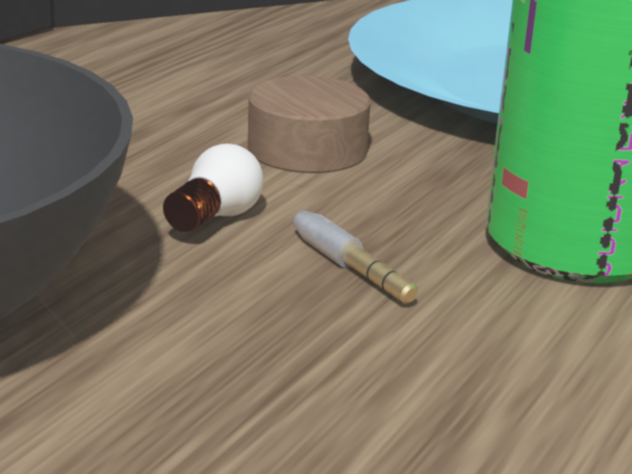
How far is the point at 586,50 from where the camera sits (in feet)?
1.108

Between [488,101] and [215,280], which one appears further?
[488,101]

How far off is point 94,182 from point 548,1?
13.7 cm

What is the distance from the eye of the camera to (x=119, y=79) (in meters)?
0.518

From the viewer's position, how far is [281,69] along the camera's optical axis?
0.538 m

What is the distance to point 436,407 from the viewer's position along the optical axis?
311mm

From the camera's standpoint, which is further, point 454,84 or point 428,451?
point 454,84

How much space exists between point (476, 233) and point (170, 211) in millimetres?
101

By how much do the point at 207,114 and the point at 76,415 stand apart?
20.7cm

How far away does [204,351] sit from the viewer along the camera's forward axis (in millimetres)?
330

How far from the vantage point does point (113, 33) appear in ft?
1.882

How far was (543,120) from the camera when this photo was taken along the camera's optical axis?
353 mm

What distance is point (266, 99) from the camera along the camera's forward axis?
17.46 inches

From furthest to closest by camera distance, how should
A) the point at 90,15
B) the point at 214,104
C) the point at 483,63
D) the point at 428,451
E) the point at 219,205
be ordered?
the point at 90,15 > the point at 483,63 > the point at 214,104 > the point at 219,205 > the point at 428,451

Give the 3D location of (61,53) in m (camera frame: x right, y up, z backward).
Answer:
(-0.114, 0.082, -0.545)

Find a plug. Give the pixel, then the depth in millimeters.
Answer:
(351, 254), 369 millimeters

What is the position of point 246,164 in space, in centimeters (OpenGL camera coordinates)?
(-2.3, 2.3, -39.3)

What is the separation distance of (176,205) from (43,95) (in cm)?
5.3
